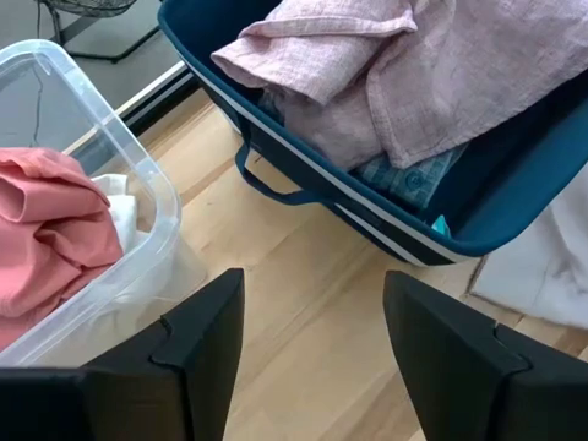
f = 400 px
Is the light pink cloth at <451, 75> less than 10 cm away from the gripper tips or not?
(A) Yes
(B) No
B
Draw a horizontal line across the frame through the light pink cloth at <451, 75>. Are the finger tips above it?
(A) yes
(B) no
B
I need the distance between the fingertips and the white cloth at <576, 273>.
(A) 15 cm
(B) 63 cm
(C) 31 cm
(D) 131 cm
C
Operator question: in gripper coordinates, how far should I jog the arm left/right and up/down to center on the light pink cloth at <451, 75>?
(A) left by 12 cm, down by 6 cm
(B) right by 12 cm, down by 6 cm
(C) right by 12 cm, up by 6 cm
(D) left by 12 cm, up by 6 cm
C
